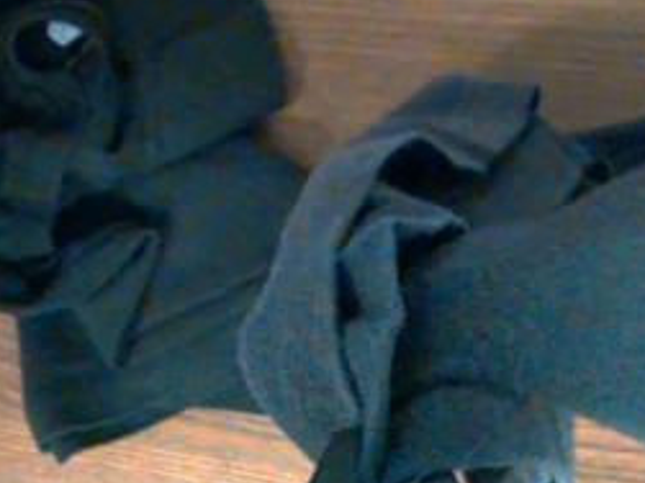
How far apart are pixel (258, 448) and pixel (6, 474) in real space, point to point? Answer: 0.119 m
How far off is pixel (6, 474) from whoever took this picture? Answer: 0.388 m
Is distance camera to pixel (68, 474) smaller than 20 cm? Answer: no
